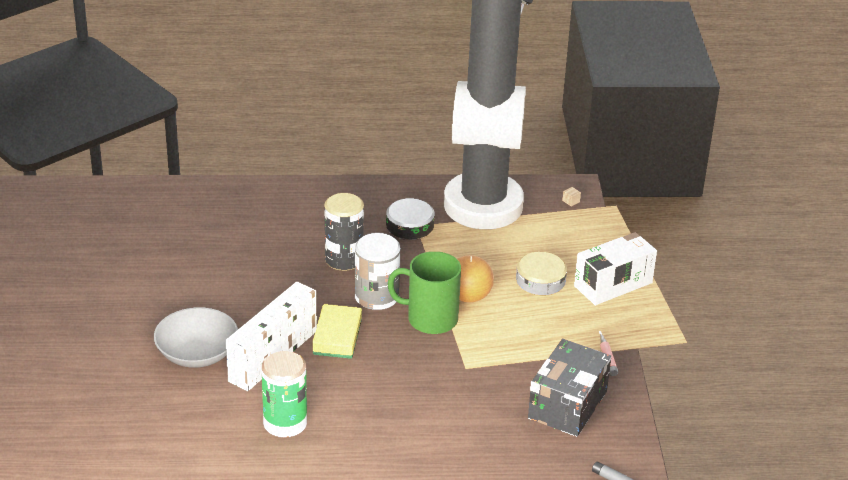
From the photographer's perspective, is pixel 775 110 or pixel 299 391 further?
pixel 775 110

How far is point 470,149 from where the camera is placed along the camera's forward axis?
9.316ft

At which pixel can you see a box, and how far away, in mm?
[271, 334], 2538 mm

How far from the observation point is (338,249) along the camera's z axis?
2759 millimetres

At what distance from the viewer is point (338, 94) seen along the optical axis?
4.779 meters

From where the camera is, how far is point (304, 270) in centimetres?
278.8

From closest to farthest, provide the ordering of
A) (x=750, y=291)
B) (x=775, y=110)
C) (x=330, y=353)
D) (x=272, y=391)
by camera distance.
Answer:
(x=272, y=391), (x=330, y=353), (x=750, y=291), (x=775, y=110)

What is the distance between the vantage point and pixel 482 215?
9.427 ft

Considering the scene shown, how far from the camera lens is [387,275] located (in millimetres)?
2665

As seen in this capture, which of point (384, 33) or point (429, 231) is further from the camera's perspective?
point (384, 33)

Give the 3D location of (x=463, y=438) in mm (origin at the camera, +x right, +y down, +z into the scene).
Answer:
(60, 301, 2470)

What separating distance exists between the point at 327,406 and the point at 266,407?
0.120 m

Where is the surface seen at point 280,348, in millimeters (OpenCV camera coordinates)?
(-227, 172, 2578)

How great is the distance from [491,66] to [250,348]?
2.098 ft

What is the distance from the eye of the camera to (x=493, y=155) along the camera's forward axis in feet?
9.292

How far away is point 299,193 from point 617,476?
88.2cm

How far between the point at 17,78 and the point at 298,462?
1.850m

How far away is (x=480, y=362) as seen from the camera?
2.609m
